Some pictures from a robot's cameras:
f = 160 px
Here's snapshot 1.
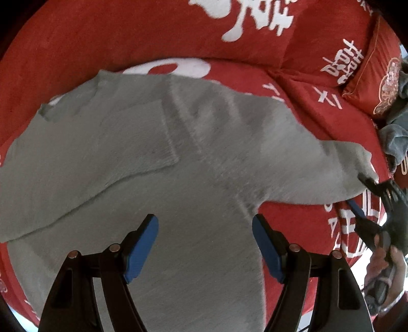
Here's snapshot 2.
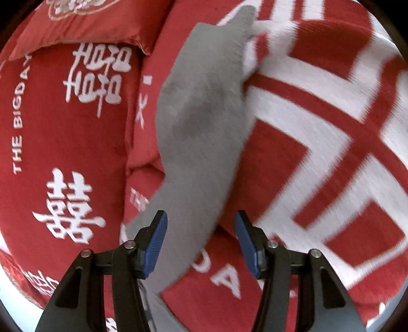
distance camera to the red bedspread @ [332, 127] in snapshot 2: 6.9 centimetres.
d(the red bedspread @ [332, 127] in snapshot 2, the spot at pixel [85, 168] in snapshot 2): 40.7 centimetres.
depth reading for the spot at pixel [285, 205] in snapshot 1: 17.9 centimetres.
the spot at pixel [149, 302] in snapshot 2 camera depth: 24.1 centimetres.
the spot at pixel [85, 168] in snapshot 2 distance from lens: 28.9 centimetres.
